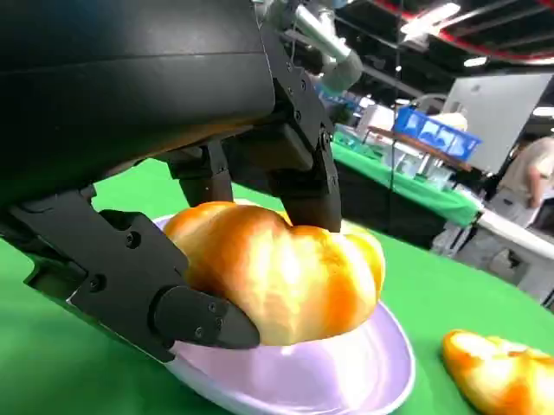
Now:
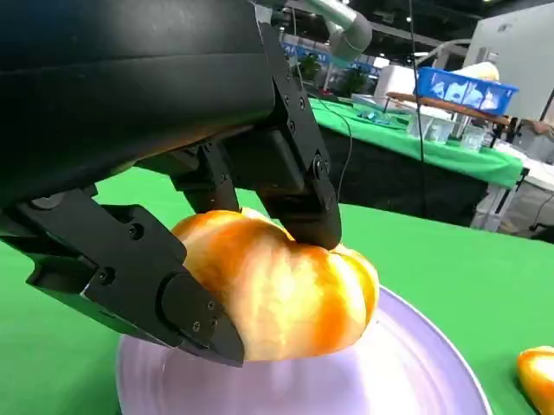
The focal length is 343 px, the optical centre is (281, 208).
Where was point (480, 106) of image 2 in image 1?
[448, 151]
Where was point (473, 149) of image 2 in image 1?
[437, 187]
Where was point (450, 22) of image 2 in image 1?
[433, 77]
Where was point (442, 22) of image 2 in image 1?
[426, 76]
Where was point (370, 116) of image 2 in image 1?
[349, 143]
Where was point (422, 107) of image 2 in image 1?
[397, 143]
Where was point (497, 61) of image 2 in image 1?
[467, 116]
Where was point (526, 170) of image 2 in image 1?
[480, 214]
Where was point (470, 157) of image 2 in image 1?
[433, 194]
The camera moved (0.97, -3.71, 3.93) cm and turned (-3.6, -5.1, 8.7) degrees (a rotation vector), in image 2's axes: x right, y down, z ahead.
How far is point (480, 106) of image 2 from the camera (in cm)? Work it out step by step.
Same point in image 1: (448, 151)
Lens distortion: small
With the camera's turn undone = (448, 151) rotated by (3.6, 5.1, -8.7) degrees = (477, 97)
Parallax in y = 97 - 106 = -9 px, too small to triangulate
Depth by eye: about 84.1 cm
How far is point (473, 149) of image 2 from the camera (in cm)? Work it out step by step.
Same point in image 1: (437, 187)
Lens distortion: small
With the camera's turn undone = (437, 187) rotated by (3.6, 5.1, -8.7) degrees = (470, 137)
Parallax in y = 137 - 149 = -12 px
Pixels from centre = 137 - 208 = -71 px
Depth = (focal length * move down - pixels from centre * move ahead) / parallax = (343 * (-3.71) - (-71) * 3.93) / (-12) = (-1272.53 - (-279.03)) / (-12) = -993.5 / (-12) = 82.8 cm
